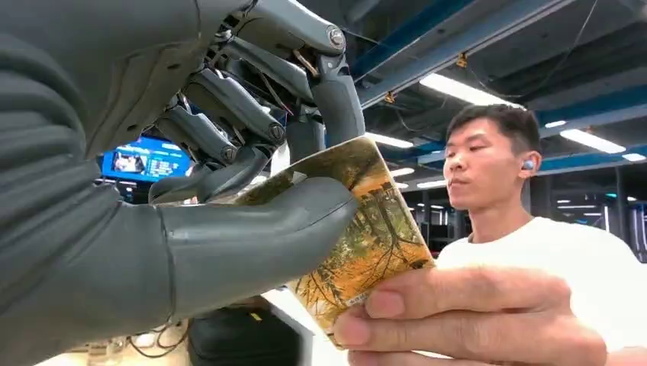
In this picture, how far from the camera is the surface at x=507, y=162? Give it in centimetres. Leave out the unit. 65.2
